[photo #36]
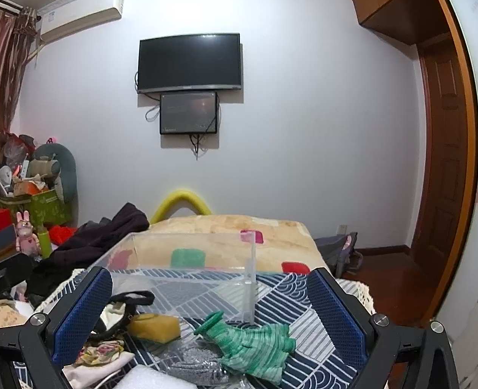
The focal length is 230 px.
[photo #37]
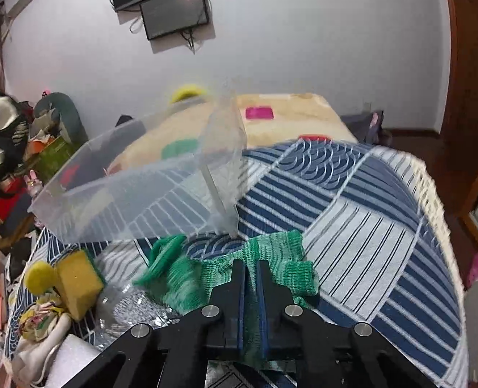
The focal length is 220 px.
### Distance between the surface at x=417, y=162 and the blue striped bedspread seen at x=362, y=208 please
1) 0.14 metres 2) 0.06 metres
1

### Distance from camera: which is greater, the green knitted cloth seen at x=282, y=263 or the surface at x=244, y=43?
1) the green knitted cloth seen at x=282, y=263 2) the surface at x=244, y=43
2

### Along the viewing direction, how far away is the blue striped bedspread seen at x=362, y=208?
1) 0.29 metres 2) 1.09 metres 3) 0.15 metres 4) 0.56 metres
3

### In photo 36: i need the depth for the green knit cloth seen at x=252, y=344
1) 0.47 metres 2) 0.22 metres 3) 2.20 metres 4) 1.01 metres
2

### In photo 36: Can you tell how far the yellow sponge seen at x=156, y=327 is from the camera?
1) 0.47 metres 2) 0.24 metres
2

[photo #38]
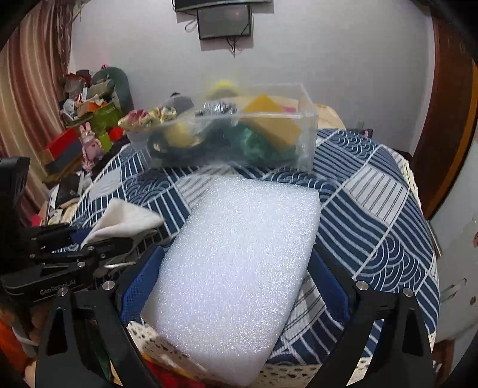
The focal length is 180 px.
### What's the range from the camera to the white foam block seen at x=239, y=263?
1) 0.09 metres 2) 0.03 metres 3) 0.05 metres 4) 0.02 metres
1

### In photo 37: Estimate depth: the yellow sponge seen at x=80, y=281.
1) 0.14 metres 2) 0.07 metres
1

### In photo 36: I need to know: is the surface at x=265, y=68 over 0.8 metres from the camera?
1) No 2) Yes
2

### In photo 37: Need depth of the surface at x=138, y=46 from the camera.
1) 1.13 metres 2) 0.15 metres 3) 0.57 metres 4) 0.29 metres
1

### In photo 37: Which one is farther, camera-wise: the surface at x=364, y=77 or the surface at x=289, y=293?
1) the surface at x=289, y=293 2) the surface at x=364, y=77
2

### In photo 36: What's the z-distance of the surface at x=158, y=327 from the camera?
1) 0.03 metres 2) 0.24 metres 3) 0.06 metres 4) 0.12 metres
2

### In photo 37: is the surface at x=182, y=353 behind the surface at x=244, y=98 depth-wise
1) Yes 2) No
2

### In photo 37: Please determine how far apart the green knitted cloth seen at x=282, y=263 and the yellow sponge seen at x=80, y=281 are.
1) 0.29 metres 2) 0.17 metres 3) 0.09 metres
2

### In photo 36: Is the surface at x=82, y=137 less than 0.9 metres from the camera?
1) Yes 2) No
2

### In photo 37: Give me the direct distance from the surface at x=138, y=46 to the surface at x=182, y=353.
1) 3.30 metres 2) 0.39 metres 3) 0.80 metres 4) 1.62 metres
4

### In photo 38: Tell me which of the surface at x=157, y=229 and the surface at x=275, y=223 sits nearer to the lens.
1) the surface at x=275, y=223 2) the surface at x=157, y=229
1

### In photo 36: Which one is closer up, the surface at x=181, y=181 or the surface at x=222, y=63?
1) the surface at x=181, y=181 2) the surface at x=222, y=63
2

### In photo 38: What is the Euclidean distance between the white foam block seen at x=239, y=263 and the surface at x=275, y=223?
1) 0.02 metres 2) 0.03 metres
2

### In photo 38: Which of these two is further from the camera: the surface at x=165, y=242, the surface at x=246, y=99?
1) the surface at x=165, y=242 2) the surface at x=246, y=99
2

